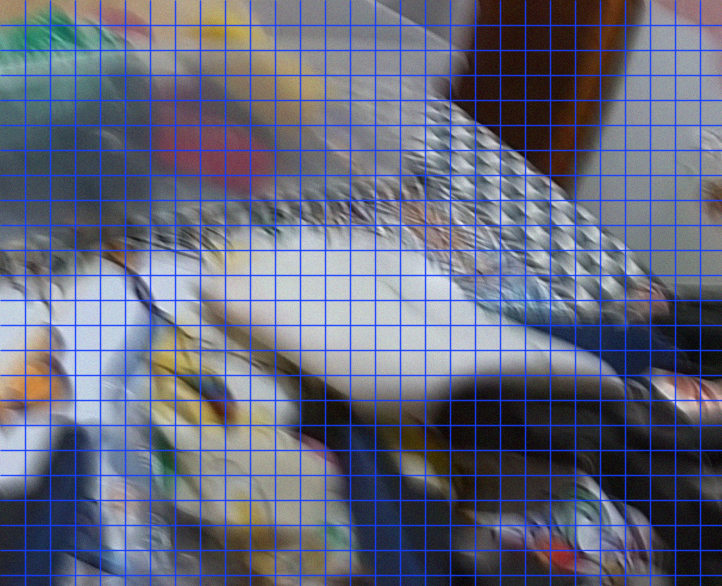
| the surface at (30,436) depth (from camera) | 13.8 centimetres. |
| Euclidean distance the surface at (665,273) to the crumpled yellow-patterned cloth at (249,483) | 95.2 centimetres. |
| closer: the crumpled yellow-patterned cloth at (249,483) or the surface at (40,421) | The crumpled yellow-patterned cloth at (249,483). |
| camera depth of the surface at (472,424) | 12.7 centimetres. |
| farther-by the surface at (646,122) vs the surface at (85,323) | 108.7 centimetres. |
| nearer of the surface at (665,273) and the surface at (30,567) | The surface at (30,567). |
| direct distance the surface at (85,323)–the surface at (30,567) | 11.7 centimetres. |
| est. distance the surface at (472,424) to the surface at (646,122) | 139.2 centimetres. |
